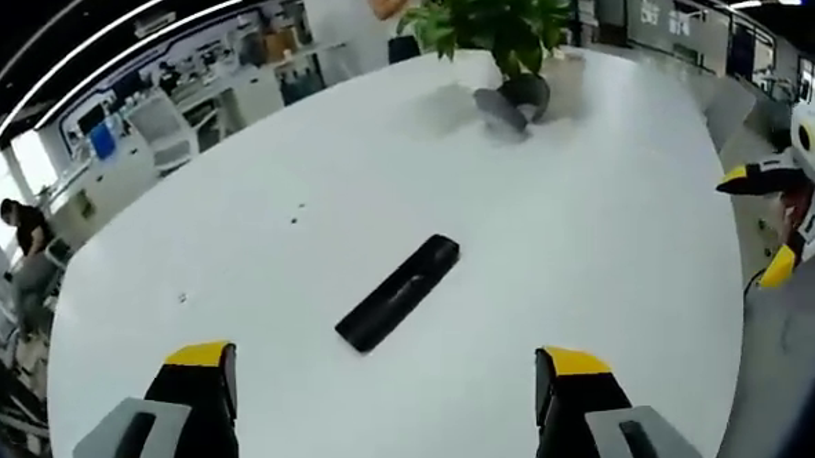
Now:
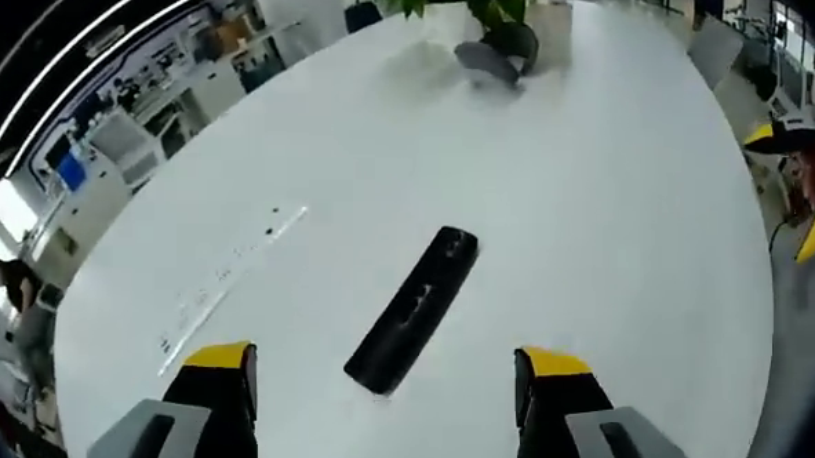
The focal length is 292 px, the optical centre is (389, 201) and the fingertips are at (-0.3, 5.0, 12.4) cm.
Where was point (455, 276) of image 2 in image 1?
[436, 273]
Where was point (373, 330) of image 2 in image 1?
[364, 302]
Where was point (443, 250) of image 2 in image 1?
[431, 251]
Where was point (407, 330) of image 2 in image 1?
[393, 305]
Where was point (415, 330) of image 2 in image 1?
[398, 308]
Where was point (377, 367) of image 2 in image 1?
[363, 329]
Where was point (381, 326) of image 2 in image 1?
[371, 299]
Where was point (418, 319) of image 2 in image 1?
[402, 299]
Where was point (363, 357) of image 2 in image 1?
[352, 321]
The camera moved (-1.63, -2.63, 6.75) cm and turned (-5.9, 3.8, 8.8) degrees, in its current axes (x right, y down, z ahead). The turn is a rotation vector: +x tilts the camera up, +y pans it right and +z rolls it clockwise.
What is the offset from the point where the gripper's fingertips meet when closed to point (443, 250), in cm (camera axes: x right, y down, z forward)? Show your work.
Same point in image 1: (431, 251)
Lens distortion: small
Without the rotation = (431, 251) rotated by (5.9, -3.8, -8.8) degrees = (416, 215)
Disparity in y = 215 − 250 = -35 px
Pixels from centre = 215 − 201 = 14 px
Depth = (focal length × move down − pixels from centre × move ahead) ÷ disparity = (292 × (-2.63) − 14 × 6.75) ÷ (-35) = (-767.96 − 94.5) ÷ (-35) = -862.46 ÷ (-35) = 24.6 cm
Right of the camera = (x − centre x) × depth ÷ focal length = (443 − 389) × 24.6 ÷ 292 = 4.5 cm
Down from the camera = (y − centre y) × depth ÷ focal length = (250 − 201) × 24.6 ÷ 292 = 4.1 cm
From the fingertips = (right, down, depth) − fingertips = (4.5, 4.1, 24.6) − (-0.3, 5.0, 12.4) = (4.8, -0.9, 12.2) cm
Between the fingers? no
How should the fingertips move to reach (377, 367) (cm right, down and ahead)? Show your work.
Same point in image 1: (363, 329)
Lens distortion: too large to triangulate
Estimated depth ≈ 18.9 cm
Right of the camera ≈ -0.9 cm
Down from the camera ≈ 12.2 cm
From the fingertips = (right, down, depth) − fingertips = (-0.9, 12.2, 18.9) − (-0.3, 5.0, 12.4) = (-0.6, 7.2, 6.5) cm
Between the fingers? no
